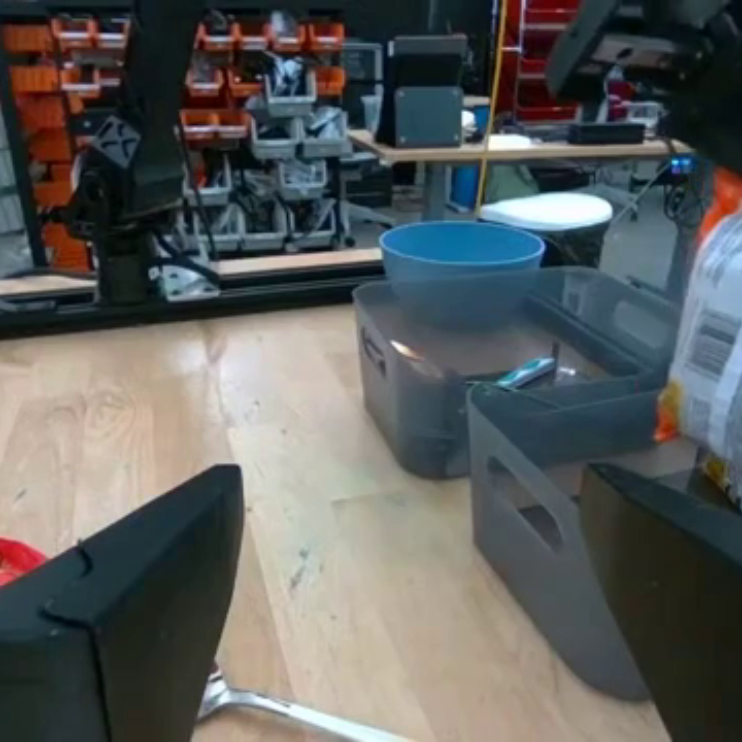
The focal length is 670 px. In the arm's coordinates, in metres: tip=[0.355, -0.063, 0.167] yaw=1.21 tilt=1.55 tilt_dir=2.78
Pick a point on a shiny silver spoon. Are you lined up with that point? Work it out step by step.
Shiny silver spoon: pixel (225, 697)
Spot straight below the gripper: below the picture
Offset right in the picture: about -0.061 m
Offset up in the picture: about 0.099 m
Picture right, in the arm's axes = (cos(yaw), sin(yaw)) = (cos(1.21), sin(1.21)) = (0.353, 0.936)
Picture up, in the arm's axes = (-sin(yaw), cos(yaw)) = (-0.936, 0.353)
Move = offset right * picture right + offset up * picture up = -0.061 * (0.353, 0.936) + 0.099 * (-0.936, 0.353) = (-0.114, -0.022) m
Target = tip + move = (0.355, -0.063) + (-0.114, -0.022) = (0.241, -0.085) m
Length of the move = sqrt((-0.114)^2 + (-0.022)^2) = 0.116 m
Lined up (within 0.02 m)? 0.116 >= 0.02, so no
